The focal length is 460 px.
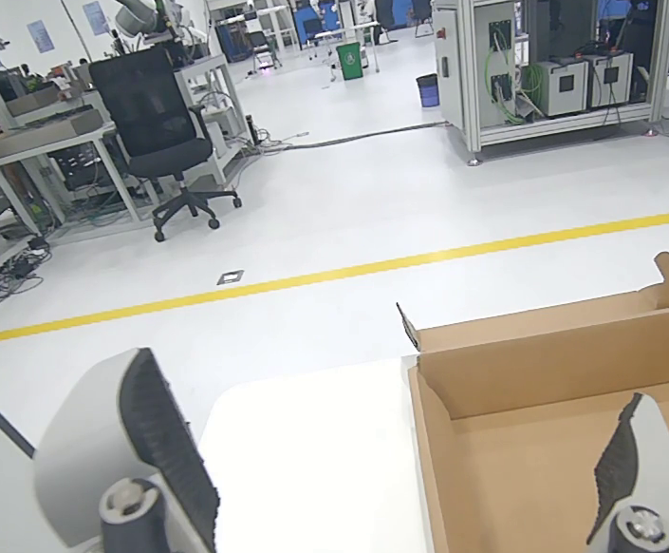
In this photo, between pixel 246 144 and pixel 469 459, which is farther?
pixel 246 144

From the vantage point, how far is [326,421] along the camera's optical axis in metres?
0.422

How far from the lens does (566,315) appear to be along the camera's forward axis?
1.810 ft

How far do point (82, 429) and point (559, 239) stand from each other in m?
2.154

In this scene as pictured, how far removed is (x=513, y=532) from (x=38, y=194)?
4422 mm

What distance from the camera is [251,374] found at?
168.4cm

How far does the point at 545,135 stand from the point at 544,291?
6.061ft

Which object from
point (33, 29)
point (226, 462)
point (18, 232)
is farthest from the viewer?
point (33, 29)

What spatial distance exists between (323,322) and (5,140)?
2.885m

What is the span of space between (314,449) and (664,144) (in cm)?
312.8

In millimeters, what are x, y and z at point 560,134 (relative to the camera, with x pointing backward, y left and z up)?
(-3115, -1517, 962)

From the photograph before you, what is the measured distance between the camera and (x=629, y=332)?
350mm

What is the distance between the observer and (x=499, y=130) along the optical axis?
293.2cm

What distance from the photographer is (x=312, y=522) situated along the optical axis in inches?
12.98

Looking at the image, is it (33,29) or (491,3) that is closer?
(491,3)

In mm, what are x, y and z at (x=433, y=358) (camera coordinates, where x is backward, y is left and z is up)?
(-374, -83, -68)

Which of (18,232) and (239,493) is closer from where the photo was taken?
(239,493)

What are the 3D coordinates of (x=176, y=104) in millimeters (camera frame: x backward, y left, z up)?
(-3121, 956, 1030)

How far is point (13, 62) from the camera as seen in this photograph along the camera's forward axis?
4.196 meters

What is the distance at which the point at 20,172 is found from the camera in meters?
3.729

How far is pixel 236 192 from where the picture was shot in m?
3.297

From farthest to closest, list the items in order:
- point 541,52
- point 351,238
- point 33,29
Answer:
point 33,29
point 541,52
point 351,238

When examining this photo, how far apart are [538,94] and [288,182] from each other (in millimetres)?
1746
